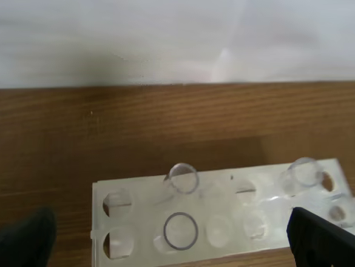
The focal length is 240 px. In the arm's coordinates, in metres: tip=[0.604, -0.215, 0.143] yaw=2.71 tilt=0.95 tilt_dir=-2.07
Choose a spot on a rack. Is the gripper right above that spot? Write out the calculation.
Rack: pixel (227, 215)
Spot straight below the gripper: (160, 235)
Error right in the image ~ 0.042 m
Error up in the image ~ 0.014 m
Image right, in the arm's axes = (cos(yaw), sin(yaw)) = (cos(2.71), sin(2.71)) = (-0.908, 0.418)
Image up, in the arm's axes = (-sin(yaw), cos(yaw)) = (-0.418, -0.908)
Move = error right * image right + error up * image up = 0.042 * (-0.908, 0.418) + 0.014 * (-0.418, -0.908) = (-0.044, 0.005) m
Target = tip + move = (0.604, -0.215) + (-0.044, 0.005) = (0.560, -0.210) m
Length of the move = sqrt((-0.044)**2 + 0.005**2) = 0.044 m
Lined up (within 0.02 m)? 0.044 >= 0.02, so no
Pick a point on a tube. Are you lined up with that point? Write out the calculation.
Tube: pixel (303, 172)
Spot straight below the gripper: (160, 235)
Error right in the image ~ 0.095 m
Error up in the image ~ 0.044 m
Image right, in the arm's axes = (cos(yaw), sin(yaw)) = (cos(2.71), sin(2.71)) = (-0.908, 0.418)
Image up, in the arm's axes = (-sin(yaw), cos(yaw)) = (-0.418, -0.908)
Move = error right * image right + error up * image up = 0.095 * (-0.908, 0.418) + 0.044 * (-0.418, -0.908) = (-0.105, 0.000) m
Target = tip + move = (0.604, -0.215) + (-0.105, 0.000) = (0.499, -0.215) m
Length of the move = sqrt((-0.105)**2 + 0.000**2) = 0.105 m
Lined up (within 0.02 m)? 0.105 >= 0.02, so no
